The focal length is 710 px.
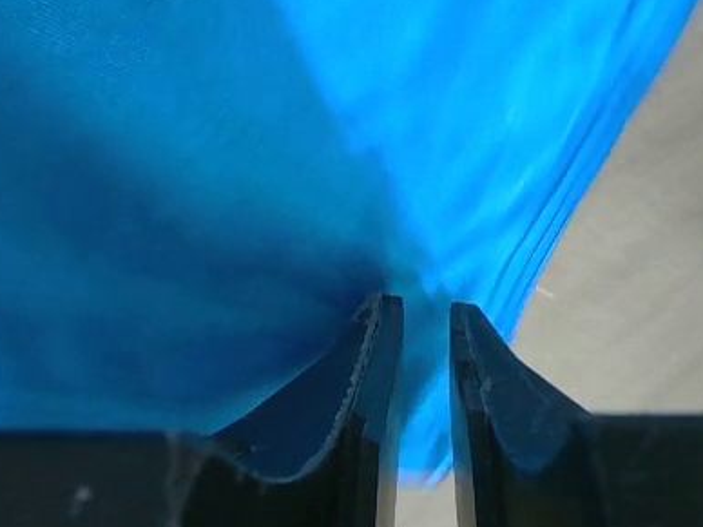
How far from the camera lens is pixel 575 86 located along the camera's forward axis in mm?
137

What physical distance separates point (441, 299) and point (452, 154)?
34 mm

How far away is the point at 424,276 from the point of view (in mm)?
146

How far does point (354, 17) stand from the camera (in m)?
0.112

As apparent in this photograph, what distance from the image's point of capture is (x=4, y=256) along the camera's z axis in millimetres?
109

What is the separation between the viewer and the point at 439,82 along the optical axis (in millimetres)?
124

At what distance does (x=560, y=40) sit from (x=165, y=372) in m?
0.095

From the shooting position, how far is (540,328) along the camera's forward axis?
18.3 centimetres

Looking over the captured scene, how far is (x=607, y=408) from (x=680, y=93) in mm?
100

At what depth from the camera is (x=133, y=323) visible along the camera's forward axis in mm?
124

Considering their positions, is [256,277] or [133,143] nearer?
[133,143]

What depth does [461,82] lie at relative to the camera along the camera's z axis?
0.413 ft

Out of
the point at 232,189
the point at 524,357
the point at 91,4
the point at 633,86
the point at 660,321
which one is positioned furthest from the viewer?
the point at 660,321

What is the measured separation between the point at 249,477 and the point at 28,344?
0.287ft

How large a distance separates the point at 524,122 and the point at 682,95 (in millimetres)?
57

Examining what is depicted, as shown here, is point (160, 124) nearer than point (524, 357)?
Yes

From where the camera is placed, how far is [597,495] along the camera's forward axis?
32mm

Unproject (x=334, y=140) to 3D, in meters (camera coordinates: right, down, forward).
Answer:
(-0.003, -0.021, 0.122)

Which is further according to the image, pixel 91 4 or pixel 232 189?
pixel 232 189

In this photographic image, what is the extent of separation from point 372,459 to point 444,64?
0.071m

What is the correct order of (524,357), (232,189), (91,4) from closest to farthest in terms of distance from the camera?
1. (91,4)
2. (232,189)
3. (524,357)

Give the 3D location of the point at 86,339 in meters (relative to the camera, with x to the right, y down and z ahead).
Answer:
(-0.043, 0.012, 0.122)

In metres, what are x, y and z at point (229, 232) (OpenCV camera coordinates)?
(-0.020, -0.005, 0.123)
